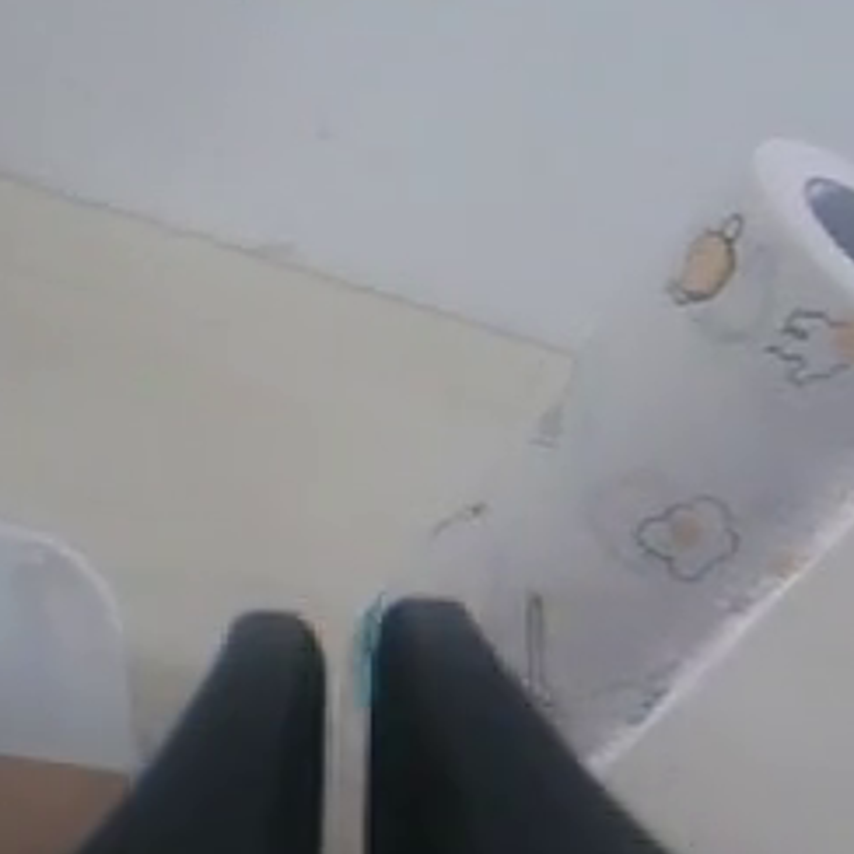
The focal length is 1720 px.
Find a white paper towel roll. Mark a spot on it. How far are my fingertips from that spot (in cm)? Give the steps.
Where the fingertips would meet: pixel (370, 807), depth ~ 12.0 cm
White paper towel roll: pixel (792, 358), depth ~ 39.6 cm
Forward = object depth - fingertip depth = 39.6 - 12.0 = 27.6 cm
Right of the fingertips ~ 10.1 cm
Down from the fingertips ~ -2.9 cm
Distance = sqrt(forward**2 + right**2 + down**2) = sqrt(27.6**2 + 10.1**2 + (-2.9)**2) = 29.5 cm
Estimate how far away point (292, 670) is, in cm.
10.4
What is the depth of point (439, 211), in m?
0.74
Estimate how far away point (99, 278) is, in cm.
67.1
